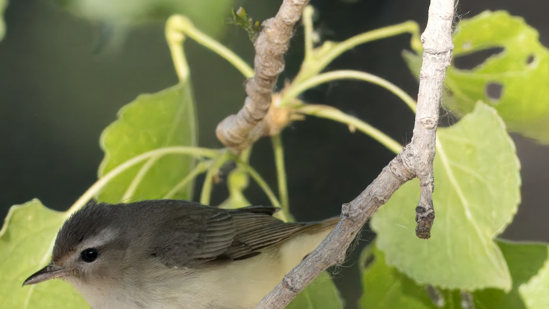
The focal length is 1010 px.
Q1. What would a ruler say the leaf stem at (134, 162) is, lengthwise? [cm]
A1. about 4.9 centimetres

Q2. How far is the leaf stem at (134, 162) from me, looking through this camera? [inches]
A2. about 11.8 inches

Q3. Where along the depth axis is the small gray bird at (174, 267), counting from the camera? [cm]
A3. about 29.0 centimetres

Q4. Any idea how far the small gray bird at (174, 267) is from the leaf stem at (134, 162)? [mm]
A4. about 35 millimetres

